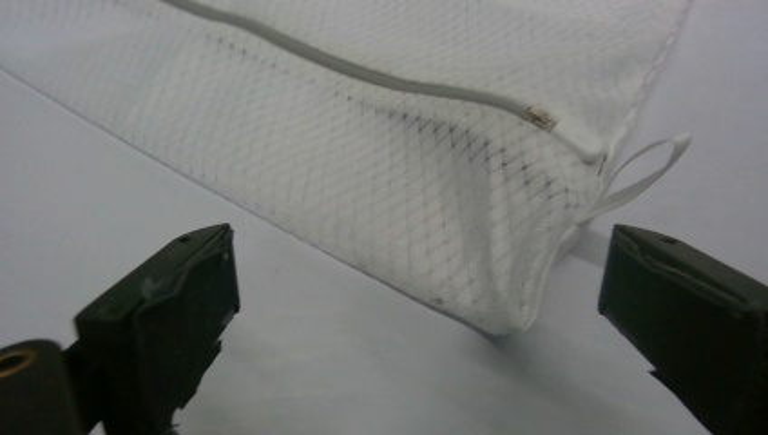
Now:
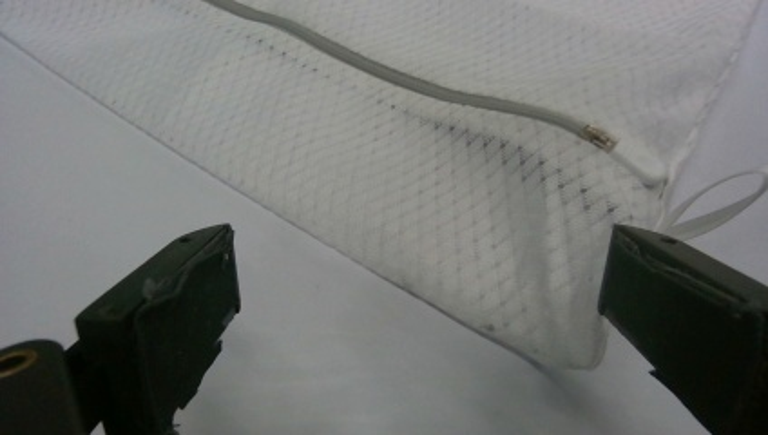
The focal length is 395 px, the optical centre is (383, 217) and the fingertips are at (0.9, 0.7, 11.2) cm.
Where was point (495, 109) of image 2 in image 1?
[444, 96]
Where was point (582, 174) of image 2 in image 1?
[524, 153]
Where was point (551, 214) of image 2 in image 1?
[494, 191]
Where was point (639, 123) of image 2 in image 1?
[580, 104]
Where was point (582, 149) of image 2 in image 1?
[524, 129]
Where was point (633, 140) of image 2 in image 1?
[573, 120]
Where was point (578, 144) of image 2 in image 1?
[521, 125]
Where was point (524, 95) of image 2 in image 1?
[473, 82]
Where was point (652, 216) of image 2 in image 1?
[590, 190]
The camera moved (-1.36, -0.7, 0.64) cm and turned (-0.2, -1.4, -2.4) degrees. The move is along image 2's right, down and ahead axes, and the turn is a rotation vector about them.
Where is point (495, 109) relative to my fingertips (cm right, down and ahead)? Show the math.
Match in image 1: (444, 96)
Lens distortion: small
Without the rotation = (444, 96) rotated by (0.2, 1.4, 2.4) degrees = (459, 97)
Parallax in x = 459 - 495 = -36 px
Pixels from centre = 459 - 383 = 76 px
Depth = (focal length · move right - pixels from centre · move ahead) / parallax = (395 · (-1.36) - 76 · 0.64) / (-36) = (-537.2 - 48.64) / (-36) = -585.84 / (-36) = 16.3 cm
Right of the camera = (x - centre x) · depth / focal length = (495 - 383) · 16.3 / 395 = 4.6 cm
Down from the camera = (y - centre y) · depth / focal length = (109 - 217) · 16.3 / 395 = -4.5 cm
From the fingertips = (right, down, depth) - fingertips = (4.6, -4.5, 16.3) - (0.9, 0.7, 11.2) = (3.7, -5.2, 5.1) cm
Between the fingers? no
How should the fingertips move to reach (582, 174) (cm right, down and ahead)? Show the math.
Match in image 1: (524, 153)
Lens distortion: small
Without the rotation = (524, 153) rotated by (0.2, 1.4, 2.4) degrees = (538, 157)
Parallax in x = 538 - 582 = -44 px
Pixels from centre = 538 - 383 = 155 px
Depth = (focal length · move right - pixels from centre · move ahead) / parallax = (395 · (-1.36) - 155 · 0.64) / (-44) = (-537.2 - 99.2) / (-44) = -636.4 / (-44) = 14.5 cm
Right of the camera = (x - centre x) · depth / focal length = (582 - 383) · 14.5 / 395 = 7.3 cm
Down from the camera = (y - centre y) · depth / focal length = (174 - 217) · 14.5 / 395 = -1.6 cm
From the fingertips = (right, down, depth) - fingertips = (7.3, -1.6, 14.5) - (0.9, 0.7, 11.2) = (6.4, -2.3, 3.3) cm
Between the fingers? no
